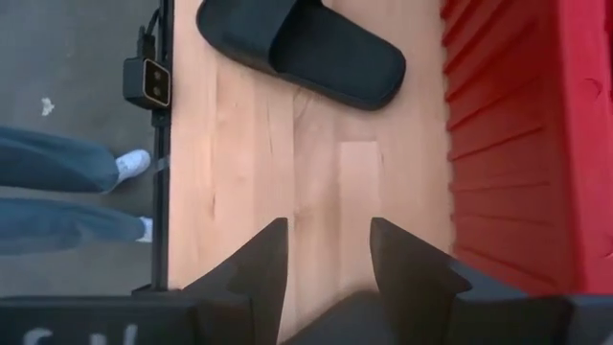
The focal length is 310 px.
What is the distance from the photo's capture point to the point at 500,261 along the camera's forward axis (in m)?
0.21

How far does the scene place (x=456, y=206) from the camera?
310 millimetres

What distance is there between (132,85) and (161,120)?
0.173ft

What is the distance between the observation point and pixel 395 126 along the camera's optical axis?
340 mm

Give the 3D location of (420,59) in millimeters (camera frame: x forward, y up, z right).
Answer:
(340, 128, 130)

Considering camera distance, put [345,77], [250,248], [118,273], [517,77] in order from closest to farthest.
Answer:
1. [250,248]
2. [517,77]
3. [345,77]
4. [118,273]

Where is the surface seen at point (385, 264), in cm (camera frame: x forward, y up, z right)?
(9.3, -2.6, 2.5)

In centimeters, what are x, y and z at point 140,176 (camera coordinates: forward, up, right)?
(130.4, -0.4, -68.6)

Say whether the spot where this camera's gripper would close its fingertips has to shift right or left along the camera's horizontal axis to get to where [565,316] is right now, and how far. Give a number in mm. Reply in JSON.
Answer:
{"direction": "right", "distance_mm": 21}

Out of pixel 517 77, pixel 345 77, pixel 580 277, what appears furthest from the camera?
pixel 345 77

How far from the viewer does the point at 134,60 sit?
13.03 inches

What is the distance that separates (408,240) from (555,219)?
0.11 m

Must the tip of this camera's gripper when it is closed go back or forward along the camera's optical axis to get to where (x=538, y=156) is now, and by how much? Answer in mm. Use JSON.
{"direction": "forward", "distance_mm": 56}

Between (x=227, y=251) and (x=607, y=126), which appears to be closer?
(x=607, y=126)

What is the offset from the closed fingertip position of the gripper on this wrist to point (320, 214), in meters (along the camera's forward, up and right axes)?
(0.234, -0.024, 0.008)

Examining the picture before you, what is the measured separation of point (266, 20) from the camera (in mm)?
306

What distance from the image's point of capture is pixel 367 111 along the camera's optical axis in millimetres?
345

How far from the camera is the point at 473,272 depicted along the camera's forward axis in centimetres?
6.7

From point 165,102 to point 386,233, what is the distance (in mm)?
343

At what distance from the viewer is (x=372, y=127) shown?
343mm

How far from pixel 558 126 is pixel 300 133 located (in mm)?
248

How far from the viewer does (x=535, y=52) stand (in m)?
0.17

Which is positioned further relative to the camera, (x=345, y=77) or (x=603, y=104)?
(x=345, y=77)

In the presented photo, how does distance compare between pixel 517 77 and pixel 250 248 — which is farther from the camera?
pixel 517 77

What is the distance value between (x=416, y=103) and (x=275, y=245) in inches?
11.98

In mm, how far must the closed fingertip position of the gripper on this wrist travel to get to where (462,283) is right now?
51

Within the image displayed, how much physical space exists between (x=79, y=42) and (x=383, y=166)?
1690mm
